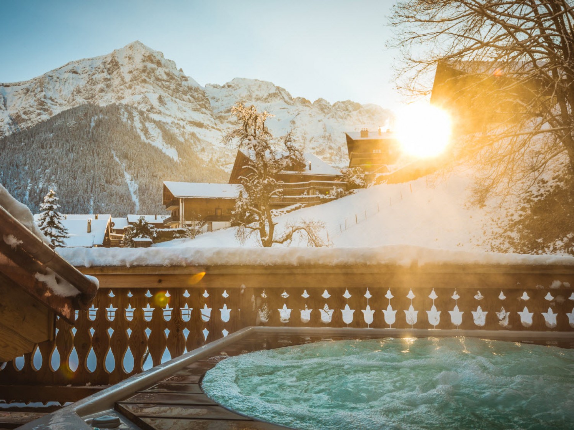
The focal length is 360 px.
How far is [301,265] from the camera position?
126 inches

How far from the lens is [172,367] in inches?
71.7

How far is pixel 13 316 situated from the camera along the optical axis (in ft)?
4.27

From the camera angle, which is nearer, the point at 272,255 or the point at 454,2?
the point at 272,255

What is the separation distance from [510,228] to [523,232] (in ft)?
3.62

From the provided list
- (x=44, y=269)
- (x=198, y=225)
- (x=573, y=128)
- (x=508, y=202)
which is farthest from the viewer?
(x=198, y=225)

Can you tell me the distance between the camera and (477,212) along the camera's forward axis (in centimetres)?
1955

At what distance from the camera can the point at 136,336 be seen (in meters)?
3.22

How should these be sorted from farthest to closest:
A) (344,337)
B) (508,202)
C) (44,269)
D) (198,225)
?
(198,225)
(508,202)
(344,337)
(44,269)

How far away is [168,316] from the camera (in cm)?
368

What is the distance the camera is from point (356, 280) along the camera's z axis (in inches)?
126

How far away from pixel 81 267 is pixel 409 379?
278 cm

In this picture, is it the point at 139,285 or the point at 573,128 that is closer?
the point at 139,285

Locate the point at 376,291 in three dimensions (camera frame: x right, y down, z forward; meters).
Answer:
(0.79, 0.68, 3.23)

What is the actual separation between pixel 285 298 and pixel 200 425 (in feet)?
6.91

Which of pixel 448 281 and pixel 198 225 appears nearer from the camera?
pixel 448 281

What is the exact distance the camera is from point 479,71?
9.67 meters

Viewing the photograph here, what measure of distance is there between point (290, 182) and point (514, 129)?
29069 mm

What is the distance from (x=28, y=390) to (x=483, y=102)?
37.0 feet

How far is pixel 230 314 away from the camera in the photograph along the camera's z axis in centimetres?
330

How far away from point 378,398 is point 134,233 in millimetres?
36394

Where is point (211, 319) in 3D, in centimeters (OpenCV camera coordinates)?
(-68, 93, 326)

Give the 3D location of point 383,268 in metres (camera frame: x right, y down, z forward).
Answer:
(0.82, 0.46, 3.13)
